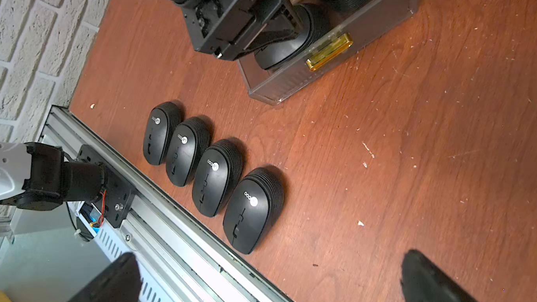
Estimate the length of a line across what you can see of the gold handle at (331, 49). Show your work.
Physical size: about 5.0 cm
Edges: (308, 66), (350, 37)
Size in pixels = sqrt((350 - 308)^2 + (66 - 37)^2) = 51 px
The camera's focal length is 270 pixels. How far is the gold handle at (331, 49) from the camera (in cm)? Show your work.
Depth = focal length * physical size / size in pixels = 270 * 5.0 / 51 = 26.5 cm
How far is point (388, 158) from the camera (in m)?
0.273
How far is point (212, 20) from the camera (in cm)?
18.4
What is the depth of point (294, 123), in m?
0.330
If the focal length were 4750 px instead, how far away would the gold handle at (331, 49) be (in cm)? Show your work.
Depth = focal length * physical size / size in pixels = 4750 * 5.0 / 51 = 465.7 cm
